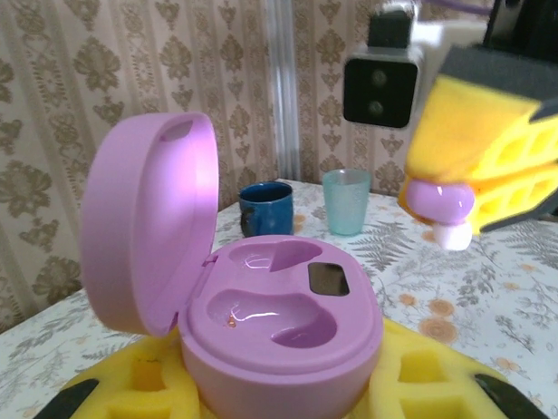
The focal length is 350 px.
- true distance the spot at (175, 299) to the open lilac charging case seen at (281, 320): 22 mm.
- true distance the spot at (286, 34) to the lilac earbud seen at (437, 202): 765 mm.
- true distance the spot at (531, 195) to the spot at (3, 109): 517 mm.
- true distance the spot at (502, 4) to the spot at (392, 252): 428 mm.
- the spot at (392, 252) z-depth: 538 mm.
